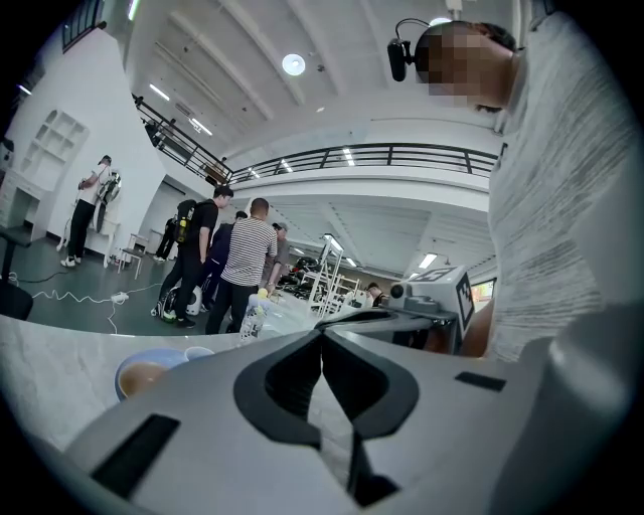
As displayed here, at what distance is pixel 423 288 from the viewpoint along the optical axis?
153 millimetres

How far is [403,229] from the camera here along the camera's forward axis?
2.952m

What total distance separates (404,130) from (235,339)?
3947 millimetres

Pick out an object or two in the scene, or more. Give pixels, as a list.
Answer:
- cup (199,351)

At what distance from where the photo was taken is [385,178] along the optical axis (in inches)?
73.03

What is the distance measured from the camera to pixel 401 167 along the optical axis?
174.1 cm

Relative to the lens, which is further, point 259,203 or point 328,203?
point 328,203

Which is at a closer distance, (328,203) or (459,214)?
(459,214)

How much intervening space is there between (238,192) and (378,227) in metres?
3.541

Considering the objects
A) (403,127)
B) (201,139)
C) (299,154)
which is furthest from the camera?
(201,139)

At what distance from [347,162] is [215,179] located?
4453 millimetres

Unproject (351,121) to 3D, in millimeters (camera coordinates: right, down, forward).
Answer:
(796, -3427, 3092)

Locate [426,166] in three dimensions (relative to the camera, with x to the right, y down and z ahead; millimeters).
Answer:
(1666, -1399, 1907)

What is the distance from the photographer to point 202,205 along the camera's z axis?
141.0cm

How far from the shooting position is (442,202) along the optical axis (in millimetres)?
1496

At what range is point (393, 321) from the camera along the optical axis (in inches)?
4.63

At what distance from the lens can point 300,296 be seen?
2156mm

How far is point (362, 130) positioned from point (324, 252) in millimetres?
4599
